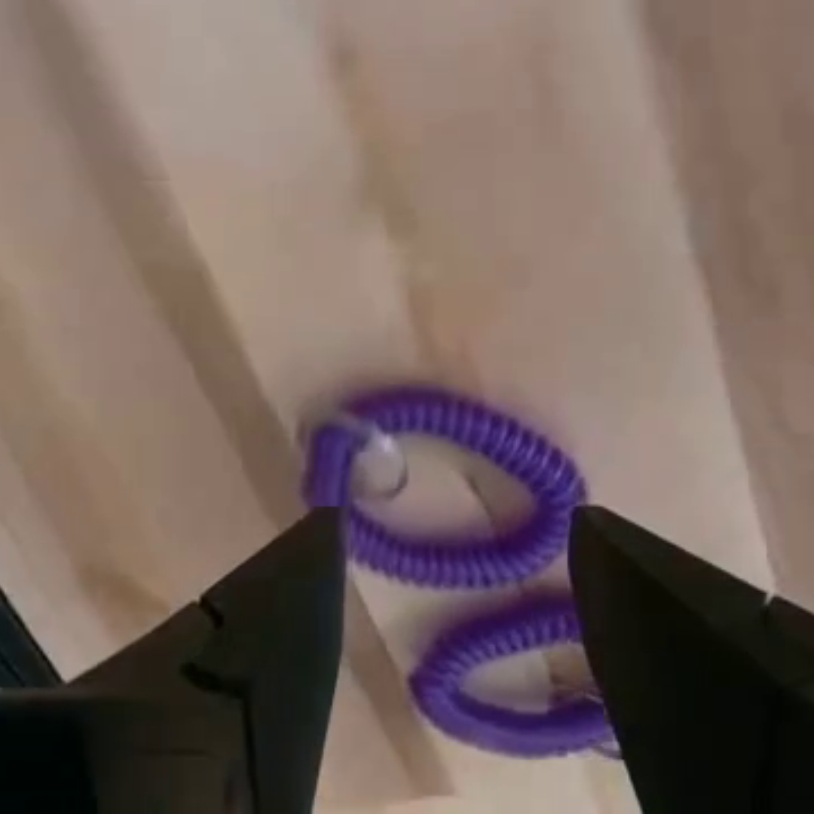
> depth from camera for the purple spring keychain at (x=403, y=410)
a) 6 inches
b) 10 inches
a
